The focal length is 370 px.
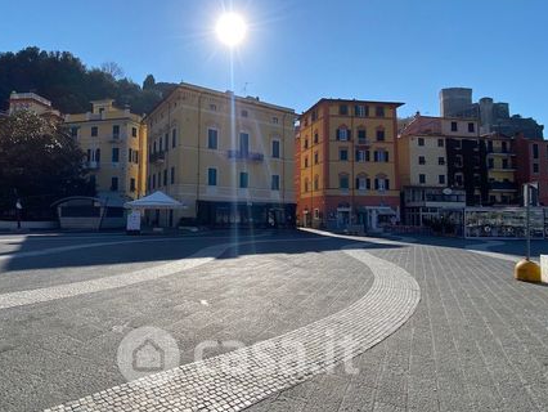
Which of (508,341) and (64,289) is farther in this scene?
(64,289)

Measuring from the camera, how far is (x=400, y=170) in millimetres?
47872

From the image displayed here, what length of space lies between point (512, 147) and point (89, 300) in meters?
61.1

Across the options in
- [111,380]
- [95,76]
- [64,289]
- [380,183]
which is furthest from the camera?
[95,76]

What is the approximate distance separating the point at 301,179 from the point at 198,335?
152 ft

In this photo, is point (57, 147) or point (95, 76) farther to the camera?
point (95, 76)

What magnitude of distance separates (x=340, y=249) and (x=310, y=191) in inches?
1171

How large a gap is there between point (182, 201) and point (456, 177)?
34.2 m

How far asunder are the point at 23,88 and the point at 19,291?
6847cm

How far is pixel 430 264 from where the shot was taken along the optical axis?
12.8m

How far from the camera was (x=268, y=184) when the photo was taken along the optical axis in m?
35.5

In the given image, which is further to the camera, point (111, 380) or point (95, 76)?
point (95, 76)

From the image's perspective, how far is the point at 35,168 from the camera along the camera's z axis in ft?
93.0

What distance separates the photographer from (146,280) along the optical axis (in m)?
8.12

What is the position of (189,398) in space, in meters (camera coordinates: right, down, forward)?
(-0.73, 1.63, 3.15)

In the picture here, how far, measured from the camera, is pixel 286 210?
1426 inches

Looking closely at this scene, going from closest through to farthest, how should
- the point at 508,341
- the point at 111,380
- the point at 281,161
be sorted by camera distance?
1. the point at 111,380
2. the point at 508,341
3. the point at 281,161

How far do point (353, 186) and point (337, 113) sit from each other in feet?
27.8

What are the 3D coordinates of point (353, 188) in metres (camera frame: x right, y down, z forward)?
(8.68, -1.99, 42.76)

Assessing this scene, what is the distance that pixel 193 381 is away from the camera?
137 inches

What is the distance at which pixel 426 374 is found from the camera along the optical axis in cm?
396

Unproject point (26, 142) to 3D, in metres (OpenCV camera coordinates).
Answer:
(-20.17, -5.19, 28.40)

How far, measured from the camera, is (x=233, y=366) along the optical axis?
12.6ft
